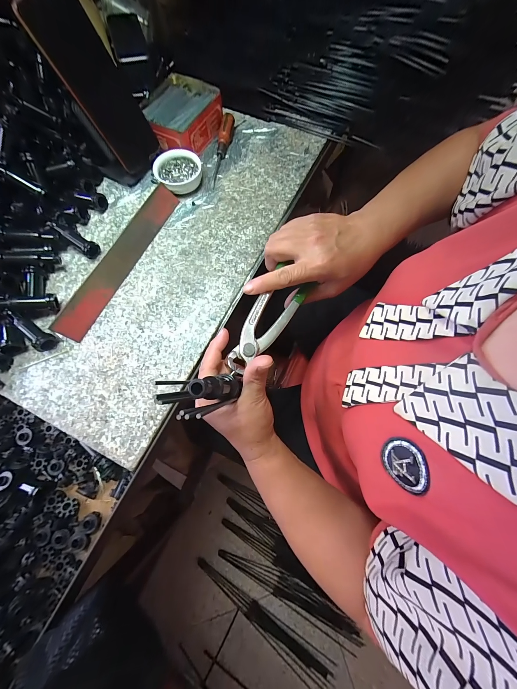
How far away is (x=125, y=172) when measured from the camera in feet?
1.29

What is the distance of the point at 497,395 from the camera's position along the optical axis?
5.37 inches

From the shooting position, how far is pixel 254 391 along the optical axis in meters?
0.22

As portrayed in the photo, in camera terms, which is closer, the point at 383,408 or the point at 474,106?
the point at 383,408

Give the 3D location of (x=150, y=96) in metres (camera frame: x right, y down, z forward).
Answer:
(-0.182, -0.420, 0.415)

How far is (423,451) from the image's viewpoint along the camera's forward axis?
167mm

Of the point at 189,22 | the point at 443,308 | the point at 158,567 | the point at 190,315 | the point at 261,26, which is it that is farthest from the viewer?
the point at 158,567

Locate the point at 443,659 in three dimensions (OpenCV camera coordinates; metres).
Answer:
(0.106, 0.180, 0.141)

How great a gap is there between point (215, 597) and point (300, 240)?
1217mm

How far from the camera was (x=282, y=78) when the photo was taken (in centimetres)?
44.8

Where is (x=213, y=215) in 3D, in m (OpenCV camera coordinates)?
(-0.071, -0.204, 0.389)

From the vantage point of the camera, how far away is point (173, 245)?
371mm

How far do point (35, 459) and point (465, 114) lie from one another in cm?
81.9

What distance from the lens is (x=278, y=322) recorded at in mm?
258

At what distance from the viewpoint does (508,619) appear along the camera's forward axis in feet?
0.37

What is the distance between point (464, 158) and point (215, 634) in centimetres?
140.2

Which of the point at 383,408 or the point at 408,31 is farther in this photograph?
the point at 408,31

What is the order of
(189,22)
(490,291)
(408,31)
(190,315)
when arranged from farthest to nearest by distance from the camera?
(189,22) > (408,31) > (190,315) > (490,291)

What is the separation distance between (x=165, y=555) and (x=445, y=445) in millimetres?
1084

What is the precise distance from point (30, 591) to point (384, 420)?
38.7cm

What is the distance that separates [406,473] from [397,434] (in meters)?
0.03

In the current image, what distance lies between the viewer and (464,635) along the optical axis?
5.33 inches

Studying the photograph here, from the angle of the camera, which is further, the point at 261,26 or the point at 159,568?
the point at 159,568
